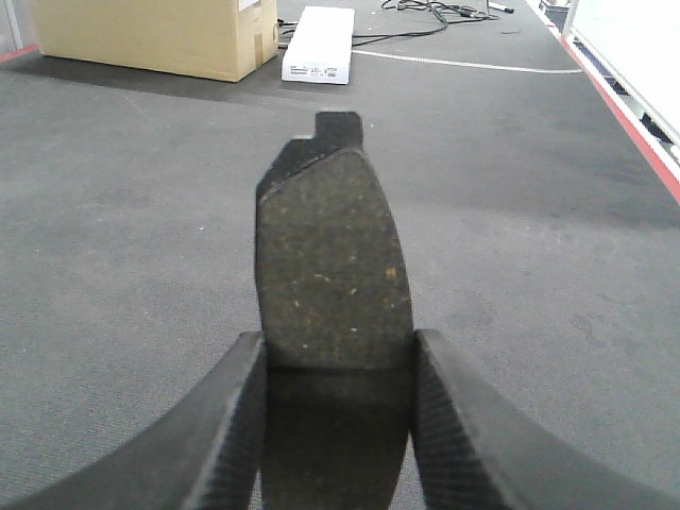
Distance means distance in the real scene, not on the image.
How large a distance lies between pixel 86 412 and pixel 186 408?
1.238 feet

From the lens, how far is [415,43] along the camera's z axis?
1.445 meters

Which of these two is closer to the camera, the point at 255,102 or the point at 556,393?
the point at 556,393

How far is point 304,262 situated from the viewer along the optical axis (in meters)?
0.116

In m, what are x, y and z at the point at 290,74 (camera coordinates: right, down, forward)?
(-0.101, -0.342, 1.108)

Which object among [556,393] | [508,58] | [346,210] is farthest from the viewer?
[508,58]

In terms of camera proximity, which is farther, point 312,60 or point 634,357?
point 312,60

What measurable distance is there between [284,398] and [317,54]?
1.097m

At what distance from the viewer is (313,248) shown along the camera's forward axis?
116 millimetres

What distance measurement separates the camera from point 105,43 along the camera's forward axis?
3.617 ft

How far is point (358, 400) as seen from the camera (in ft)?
0.394

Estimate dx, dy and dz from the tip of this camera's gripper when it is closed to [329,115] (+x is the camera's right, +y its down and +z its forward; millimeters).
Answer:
(-2, -60, 10)

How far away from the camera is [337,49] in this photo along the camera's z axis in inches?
45.91

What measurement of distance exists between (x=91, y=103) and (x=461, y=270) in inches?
28.95

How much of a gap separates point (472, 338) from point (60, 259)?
16.97 inches

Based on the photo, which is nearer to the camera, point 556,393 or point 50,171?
point 556,393

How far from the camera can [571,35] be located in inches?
61.45

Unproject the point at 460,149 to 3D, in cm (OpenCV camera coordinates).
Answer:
(20.1, -14.5, 86.5)

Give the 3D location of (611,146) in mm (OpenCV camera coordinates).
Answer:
(471, -157, 912)

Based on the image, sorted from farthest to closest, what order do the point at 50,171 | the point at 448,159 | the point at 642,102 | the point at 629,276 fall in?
the point at 642,102
the point at 448,159
the point at 50,171
the point at 629,276

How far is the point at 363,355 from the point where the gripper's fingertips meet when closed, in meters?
0.007

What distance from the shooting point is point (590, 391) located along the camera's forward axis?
0.447 meters

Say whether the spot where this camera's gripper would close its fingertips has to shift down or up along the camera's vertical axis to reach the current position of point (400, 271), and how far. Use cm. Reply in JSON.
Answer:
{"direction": "up", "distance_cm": 2.2}

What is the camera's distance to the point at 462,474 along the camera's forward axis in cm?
7.9

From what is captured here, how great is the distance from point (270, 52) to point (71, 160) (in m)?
0.619

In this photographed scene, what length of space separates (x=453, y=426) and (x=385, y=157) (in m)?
0.757

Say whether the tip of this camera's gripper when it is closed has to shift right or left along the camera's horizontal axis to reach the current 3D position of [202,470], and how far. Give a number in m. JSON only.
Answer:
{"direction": "left", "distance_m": 0.017}
